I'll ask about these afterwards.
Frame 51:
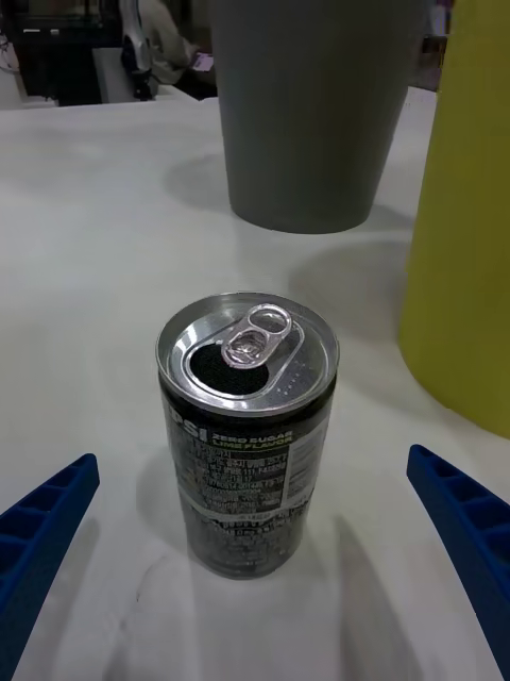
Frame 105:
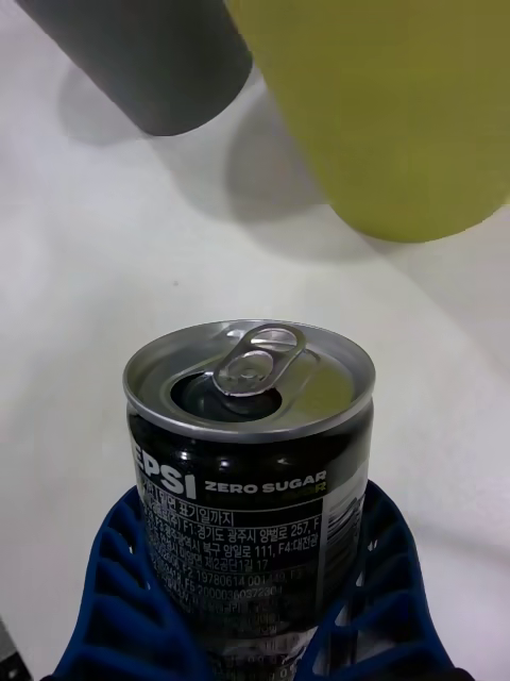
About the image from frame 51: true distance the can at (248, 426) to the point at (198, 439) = 1.7 cm.
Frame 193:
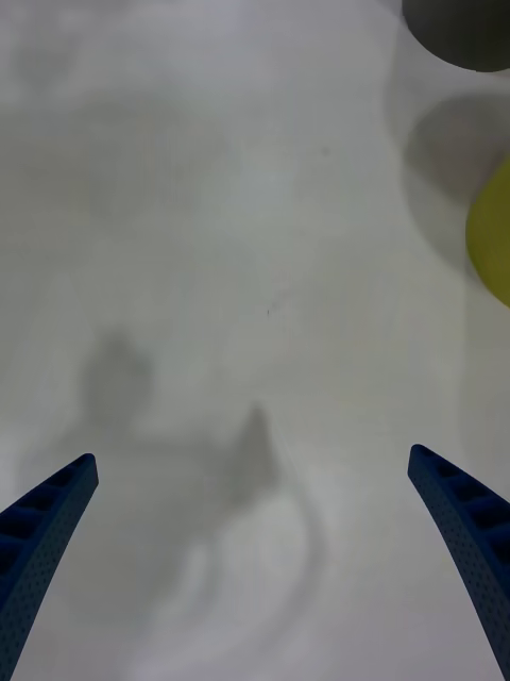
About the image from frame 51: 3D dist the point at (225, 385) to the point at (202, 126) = 74.0 cm.
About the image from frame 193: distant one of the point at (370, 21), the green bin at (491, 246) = The point at (370, 21).
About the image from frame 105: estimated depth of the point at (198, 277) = 37.6 cm.
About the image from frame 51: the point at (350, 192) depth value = 38.9 cm.
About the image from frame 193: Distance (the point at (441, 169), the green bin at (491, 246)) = 10.0 cm.
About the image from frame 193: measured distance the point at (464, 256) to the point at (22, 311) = 38.2 cm.
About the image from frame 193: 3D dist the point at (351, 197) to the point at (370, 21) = 21.8 cm.
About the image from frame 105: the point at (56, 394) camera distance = 39.2 cm.
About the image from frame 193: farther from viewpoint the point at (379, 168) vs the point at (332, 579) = The point at (379, 168).
